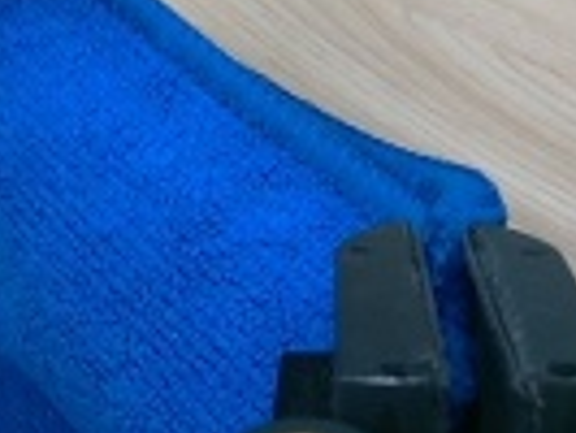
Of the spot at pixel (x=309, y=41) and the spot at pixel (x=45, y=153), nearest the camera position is the spot at pixel (x=45, y=153).
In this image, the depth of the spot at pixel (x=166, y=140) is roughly 12.2 cm.
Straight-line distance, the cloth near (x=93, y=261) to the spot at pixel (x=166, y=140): 1.8 cm.
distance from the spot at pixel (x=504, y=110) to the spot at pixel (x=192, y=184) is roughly 15.7 cm
